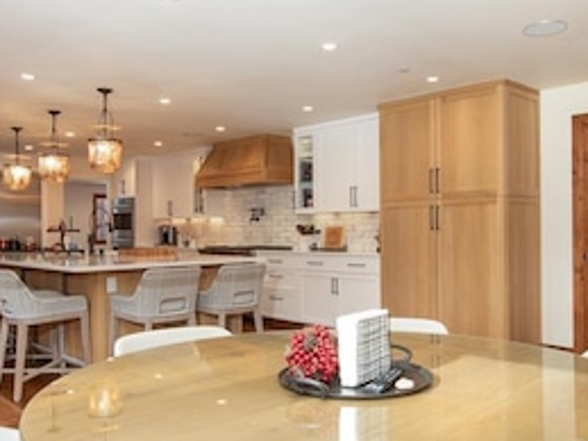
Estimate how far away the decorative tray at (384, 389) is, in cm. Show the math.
Endpoints: (281, 387), (434, 376)
Actual size ~ 36.9 cm
Apparent size = sqrt((434 - 281)**2 + (387 - 376)**2) = 153 px
Focal length ~ 620 px
Depth = focal length * actual size / apparent size = 620 * 36.9 / 153 = 149.5 cm
